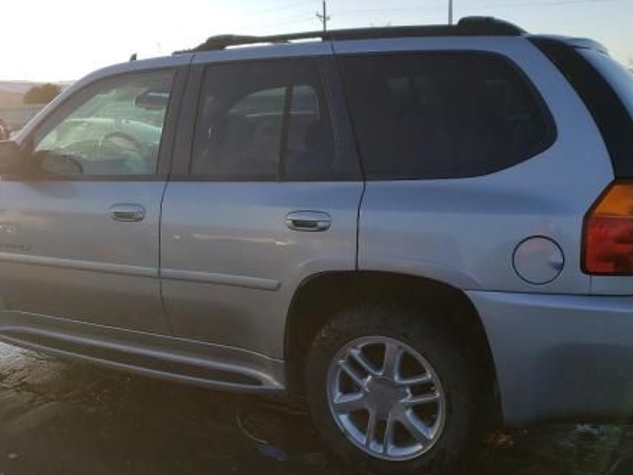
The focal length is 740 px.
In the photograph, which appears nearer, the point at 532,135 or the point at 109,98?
the point at 532,135

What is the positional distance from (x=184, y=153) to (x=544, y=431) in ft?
7.33

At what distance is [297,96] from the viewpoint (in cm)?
332

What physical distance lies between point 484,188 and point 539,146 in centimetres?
25

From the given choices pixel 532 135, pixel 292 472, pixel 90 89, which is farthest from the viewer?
pixel 90 89

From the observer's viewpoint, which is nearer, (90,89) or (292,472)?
(292,472)

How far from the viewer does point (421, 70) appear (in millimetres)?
3073

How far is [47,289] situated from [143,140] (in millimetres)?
976

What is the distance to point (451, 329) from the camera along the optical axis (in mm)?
2974

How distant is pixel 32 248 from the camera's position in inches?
154

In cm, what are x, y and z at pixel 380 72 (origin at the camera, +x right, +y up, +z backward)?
(27, 71, -316)

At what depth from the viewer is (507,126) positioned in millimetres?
2857

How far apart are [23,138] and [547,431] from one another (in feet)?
10.4

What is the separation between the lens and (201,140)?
11.5 ft

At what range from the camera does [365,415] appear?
3.26m

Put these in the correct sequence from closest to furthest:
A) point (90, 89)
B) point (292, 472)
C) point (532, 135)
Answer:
point (532, 135)
point (292, 472)
point (90, 89)

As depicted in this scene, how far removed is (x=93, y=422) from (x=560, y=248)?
255 cm

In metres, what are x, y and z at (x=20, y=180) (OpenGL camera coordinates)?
(-1.63, 0.31, -4.02)

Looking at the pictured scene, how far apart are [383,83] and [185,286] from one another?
1290 mm

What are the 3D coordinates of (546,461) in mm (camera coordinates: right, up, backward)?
(1042, -1017, -3354)

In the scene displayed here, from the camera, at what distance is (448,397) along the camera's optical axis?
9.64ft

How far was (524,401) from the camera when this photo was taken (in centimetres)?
280
